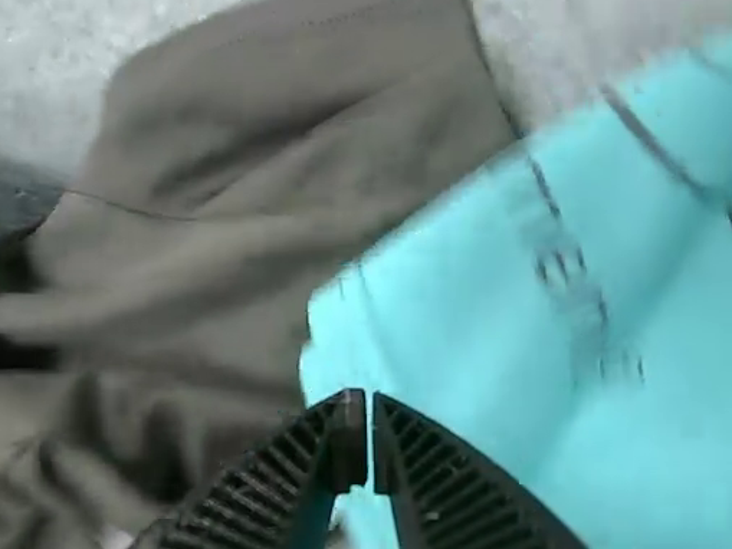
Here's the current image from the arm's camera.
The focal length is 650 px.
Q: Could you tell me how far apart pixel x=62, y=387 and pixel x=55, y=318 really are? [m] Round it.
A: 0.03 m
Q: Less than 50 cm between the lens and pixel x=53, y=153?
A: Yes
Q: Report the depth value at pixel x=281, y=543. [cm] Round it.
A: 8 cm
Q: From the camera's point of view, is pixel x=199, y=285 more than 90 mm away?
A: Yes
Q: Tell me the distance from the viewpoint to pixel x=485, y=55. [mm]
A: 195 mm
